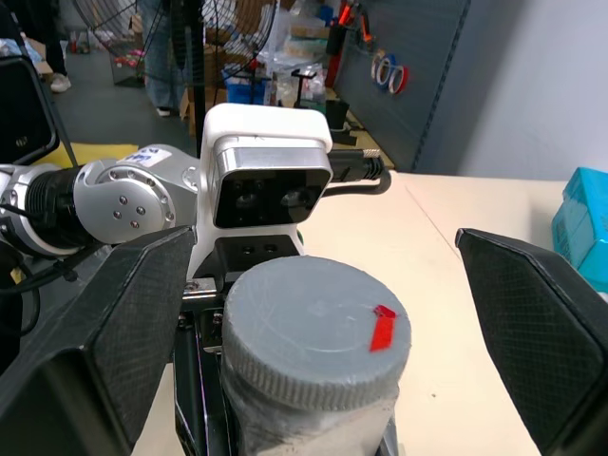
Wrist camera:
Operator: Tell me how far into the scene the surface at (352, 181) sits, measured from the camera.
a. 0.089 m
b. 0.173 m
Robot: b
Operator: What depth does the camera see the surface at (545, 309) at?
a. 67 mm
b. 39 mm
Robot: a
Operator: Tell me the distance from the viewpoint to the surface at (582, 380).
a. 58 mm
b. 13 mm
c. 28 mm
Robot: a
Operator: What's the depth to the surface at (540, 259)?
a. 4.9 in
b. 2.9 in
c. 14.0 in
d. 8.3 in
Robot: b
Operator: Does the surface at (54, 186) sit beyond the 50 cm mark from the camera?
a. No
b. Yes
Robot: a
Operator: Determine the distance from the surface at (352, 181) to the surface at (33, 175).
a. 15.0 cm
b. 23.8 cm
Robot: b
